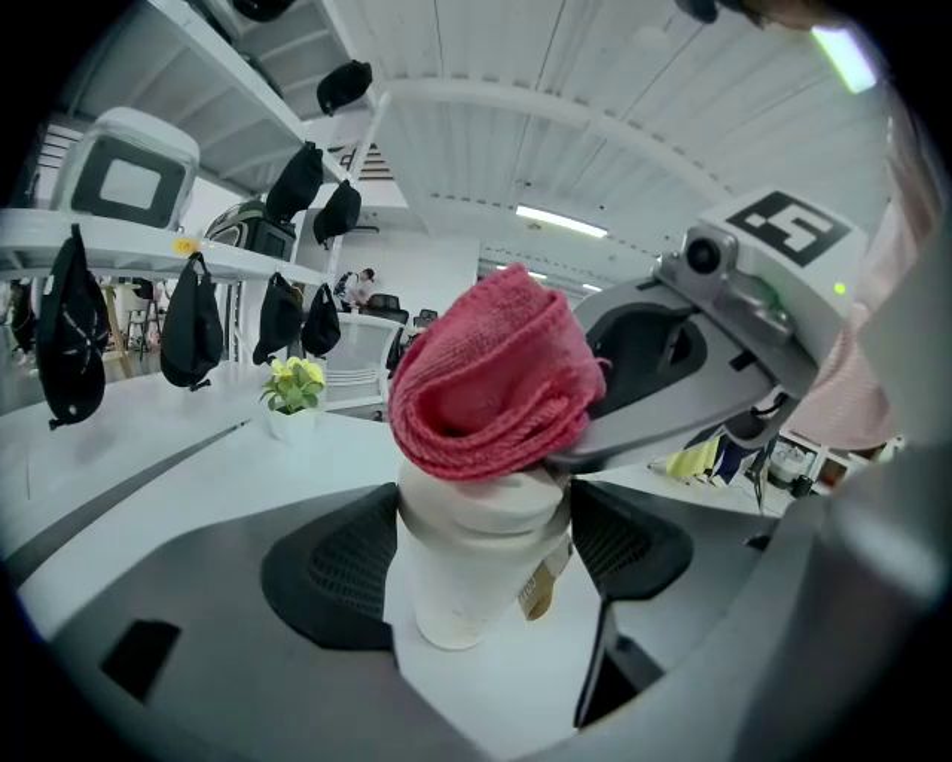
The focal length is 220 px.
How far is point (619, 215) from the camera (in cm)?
251.0
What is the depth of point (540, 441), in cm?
8.1
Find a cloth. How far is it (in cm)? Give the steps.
Pixel: (494, 390)
Opposite edges: (393, 429), (582, 333)
Size in the image = √((582 - 393)² + (429 - 333)²) = 212 px
Real size ≈ 8.3 cm
Distance = focal length × real size / size in the image = 220 × 8.3 / 212 = 8.6 cm
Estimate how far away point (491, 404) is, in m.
0.083
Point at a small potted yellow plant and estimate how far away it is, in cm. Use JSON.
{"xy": [292, 393], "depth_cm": 31.1}
